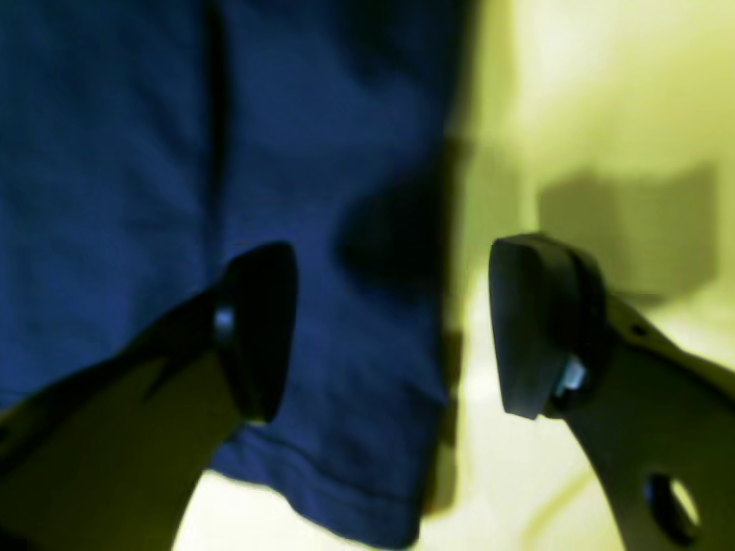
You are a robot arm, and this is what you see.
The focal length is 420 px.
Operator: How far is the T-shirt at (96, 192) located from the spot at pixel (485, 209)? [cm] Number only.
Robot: 15.0
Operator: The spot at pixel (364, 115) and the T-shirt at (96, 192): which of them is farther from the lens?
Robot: T-shirt at (96, 192)
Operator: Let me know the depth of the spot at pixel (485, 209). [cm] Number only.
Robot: 12.5
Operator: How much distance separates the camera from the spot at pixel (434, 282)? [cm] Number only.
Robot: 13.5
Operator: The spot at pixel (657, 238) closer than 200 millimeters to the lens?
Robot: Yep
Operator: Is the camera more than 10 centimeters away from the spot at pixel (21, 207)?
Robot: Yep
